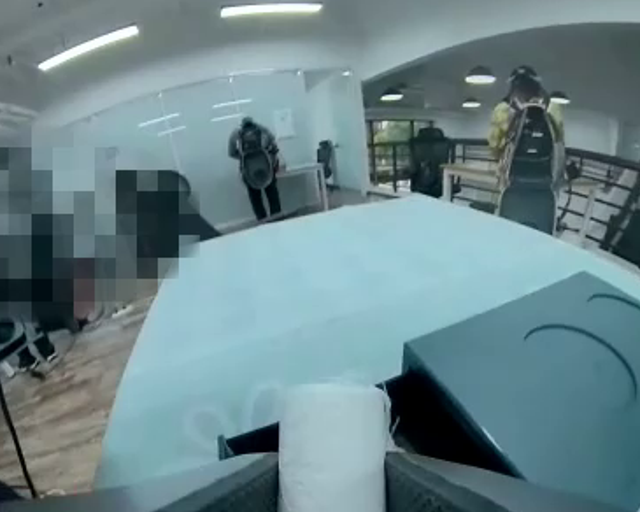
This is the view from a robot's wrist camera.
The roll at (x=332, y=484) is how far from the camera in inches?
2.4 inches
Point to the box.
(x=570, y=379)
